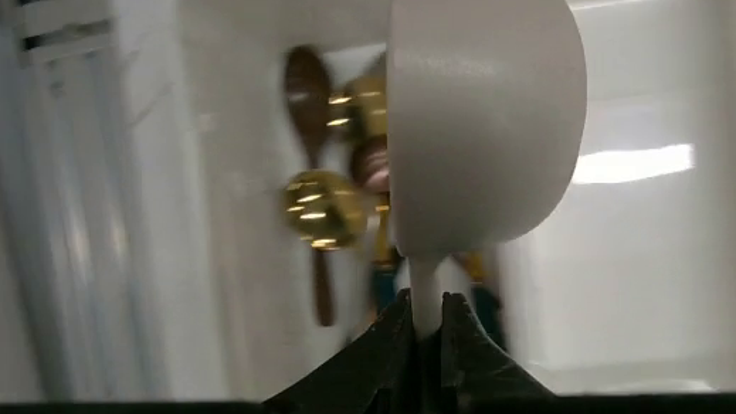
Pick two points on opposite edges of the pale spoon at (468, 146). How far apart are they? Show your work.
Actual size ~ 3.7 cm
Opposite edges: (389, 146), (577, 146)
Size in the image = 577 - 389 = 188 px
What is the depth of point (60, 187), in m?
0.373
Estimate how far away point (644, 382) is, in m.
0.309
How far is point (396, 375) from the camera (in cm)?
8.9
